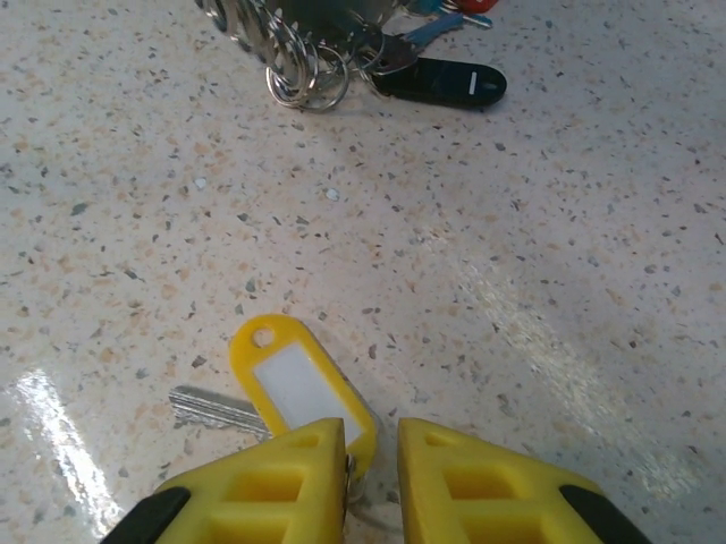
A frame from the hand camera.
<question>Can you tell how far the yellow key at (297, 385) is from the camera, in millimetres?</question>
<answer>Approximately 113 mm.</answer>
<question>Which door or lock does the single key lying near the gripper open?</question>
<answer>The photo can't tell me which lock that key opens.</answer>
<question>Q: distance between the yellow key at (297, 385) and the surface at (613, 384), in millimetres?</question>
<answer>Approximately 86 mm.</answer>
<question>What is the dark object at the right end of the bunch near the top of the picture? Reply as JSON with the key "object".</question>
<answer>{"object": "black key tag or fob"}</answer>
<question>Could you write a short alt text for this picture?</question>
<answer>A yellow gripper hovers over a tagged key on a speckled surface, with a bunch of rings and keys at the top.</answer>
